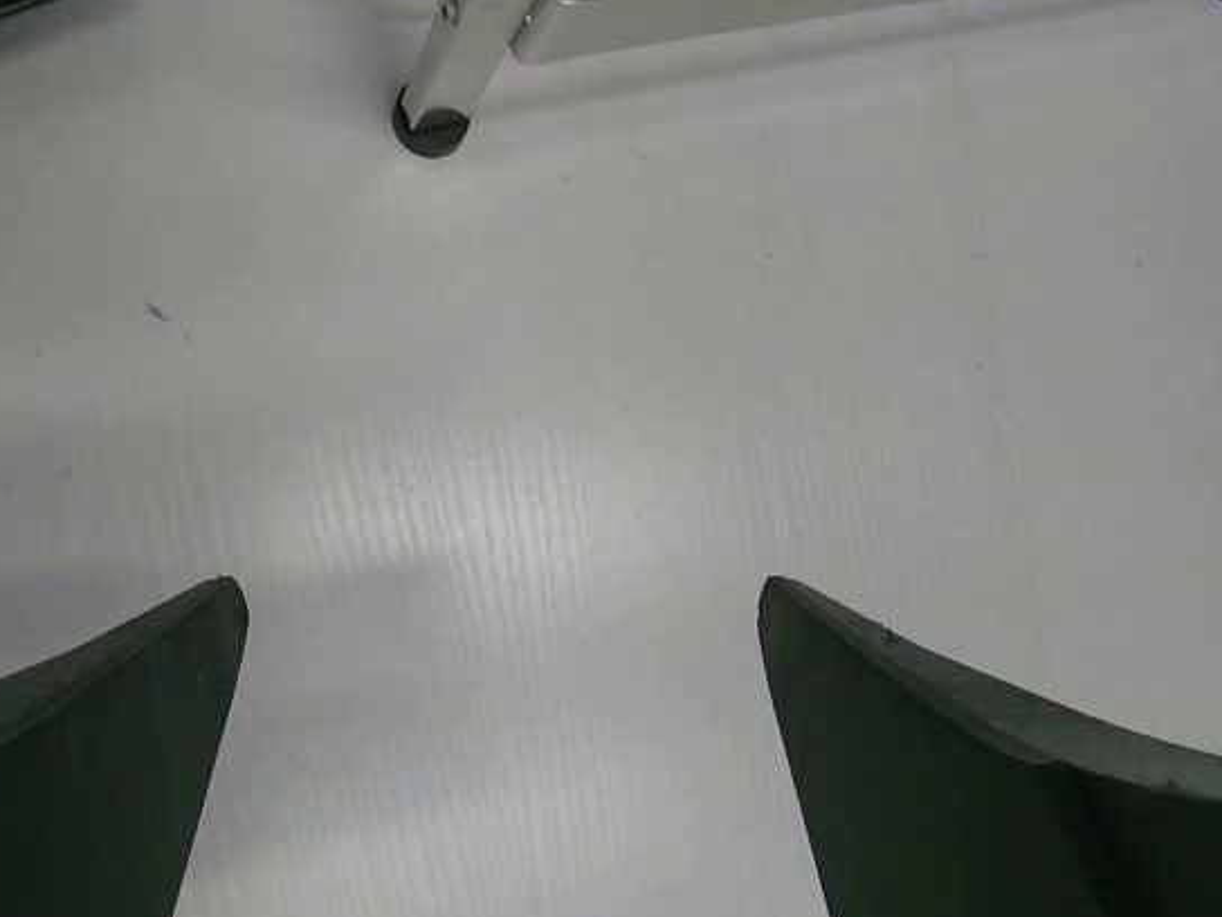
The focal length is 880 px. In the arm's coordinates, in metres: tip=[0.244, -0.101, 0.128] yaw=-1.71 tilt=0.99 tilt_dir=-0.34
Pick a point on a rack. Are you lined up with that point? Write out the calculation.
Rack: pixel (531, 1)
Spot straight below the gripper: (389, 582)
Error right in the picture ≈ 0.022 m
Error up in the picture ≈ 0.142 m
Picture right, in the arm's axes = (cos(yaw), sin(yaw)) = (cos(-1.71), sin(-1.71)) = (-0.139, -0.990)
Picture up, in the arm's axes = (-sin(yaw), cos(yaw)) = (0.990, -0.139)
Move = error right · picture right + error up · picture up = 0.022 · (-0.139, -0.990) + 0.142 · (0.990, -0.139) = (0.138, -0.042) m
Target = tip + move = (0.244, -0.101) + (0.138, -0.042) = (0.382, -0.143) m
Length of the move = √(0.138² + (-0.042)²) = 0.144 m
Lined up (within 0.02 m)? 0.144 ≥ 0.02, so no
